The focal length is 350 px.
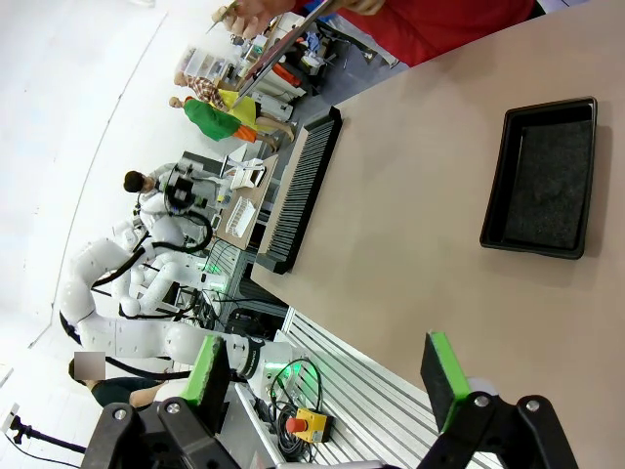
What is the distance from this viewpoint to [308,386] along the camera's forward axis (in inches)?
37.24

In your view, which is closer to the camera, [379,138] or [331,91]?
[379,138]

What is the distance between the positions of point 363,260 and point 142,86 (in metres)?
4.94

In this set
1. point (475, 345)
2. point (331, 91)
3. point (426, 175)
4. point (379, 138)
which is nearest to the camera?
point (475, 345)

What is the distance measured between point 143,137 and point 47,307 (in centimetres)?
291.2

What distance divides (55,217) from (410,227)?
16.833 ft

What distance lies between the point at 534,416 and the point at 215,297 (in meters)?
2.15

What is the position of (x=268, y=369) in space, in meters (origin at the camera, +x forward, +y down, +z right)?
(0.995, 0.380, -0.136)

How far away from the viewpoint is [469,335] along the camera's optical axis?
0.40 meters

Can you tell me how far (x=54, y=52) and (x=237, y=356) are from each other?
5.34 m

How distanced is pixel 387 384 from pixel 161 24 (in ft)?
18.04

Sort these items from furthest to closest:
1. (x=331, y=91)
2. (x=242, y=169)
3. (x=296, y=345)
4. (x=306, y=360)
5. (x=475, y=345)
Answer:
(x=331, y=91) > (x=242, y=169) > (x=296, y=345) > (x=306, y=360) > (x=475, y=345)

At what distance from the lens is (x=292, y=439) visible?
0.89 meters

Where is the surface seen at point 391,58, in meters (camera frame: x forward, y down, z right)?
(2.717, -1.602, 0.672)

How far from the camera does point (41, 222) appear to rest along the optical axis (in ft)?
12.81

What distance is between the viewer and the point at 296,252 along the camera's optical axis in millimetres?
921

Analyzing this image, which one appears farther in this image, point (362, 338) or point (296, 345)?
point (296, 345)

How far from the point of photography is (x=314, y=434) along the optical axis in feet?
2.52

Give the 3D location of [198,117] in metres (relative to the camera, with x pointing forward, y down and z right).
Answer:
(4.371, -1.683, -1.555)

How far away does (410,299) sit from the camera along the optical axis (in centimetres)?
51.3

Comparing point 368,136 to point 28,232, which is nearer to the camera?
point 368,136

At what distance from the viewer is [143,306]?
190.0 cm

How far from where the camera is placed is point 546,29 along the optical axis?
386mm
